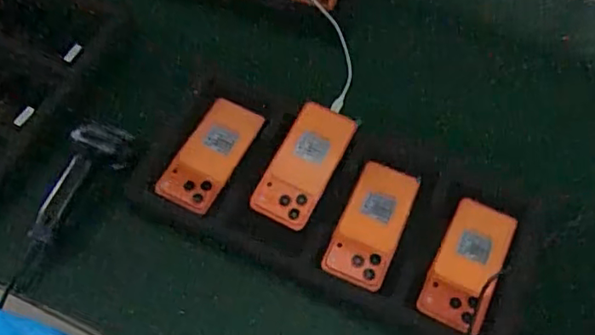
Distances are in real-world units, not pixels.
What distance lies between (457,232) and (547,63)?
2.160ft

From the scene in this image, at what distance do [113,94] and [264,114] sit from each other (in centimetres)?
22.5

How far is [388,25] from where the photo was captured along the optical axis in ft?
4.777

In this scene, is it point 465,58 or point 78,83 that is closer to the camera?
point 78,83

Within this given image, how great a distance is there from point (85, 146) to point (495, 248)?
0.519 metres

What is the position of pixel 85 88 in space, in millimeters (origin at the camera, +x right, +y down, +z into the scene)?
(-304, -114, 853)

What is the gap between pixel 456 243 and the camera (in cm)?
72.6

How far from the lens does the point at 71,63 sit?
85.0cm

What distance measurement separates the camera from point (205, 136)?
79.7 centimetres

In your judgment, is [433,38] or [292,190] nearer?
[292,190]

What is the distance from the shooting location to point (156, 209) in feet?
2.462

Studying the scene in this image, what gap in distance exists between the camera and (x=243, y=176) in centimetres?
77.7

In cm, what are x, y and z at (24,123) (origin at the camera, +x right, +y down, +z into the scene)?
(-36.6, -5.9, 79.9)

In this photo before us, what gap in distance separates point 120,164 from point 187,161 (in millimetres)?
85

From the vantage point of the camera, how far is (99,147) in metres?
0.721

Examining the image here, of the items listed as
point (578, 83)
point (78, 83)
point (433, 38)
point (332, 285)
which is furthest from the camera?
point (433, 38)

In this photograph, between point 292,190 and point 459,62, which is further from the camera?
point 459,62

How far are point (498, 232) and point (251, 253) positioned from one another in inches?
12.20

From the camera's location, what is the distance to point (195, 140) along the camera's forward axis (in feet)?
2.597

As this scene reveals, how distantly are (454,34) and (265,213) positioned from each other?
2.312 ft

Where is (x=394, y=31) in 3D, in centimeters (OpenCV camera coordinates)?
(23.3, -32.9, 142.4)

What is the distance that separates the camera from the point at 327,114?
0.795 metres

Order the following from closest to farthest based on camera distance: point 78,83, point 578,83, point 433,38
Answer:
point 78,83, point 578,83, point 433,38
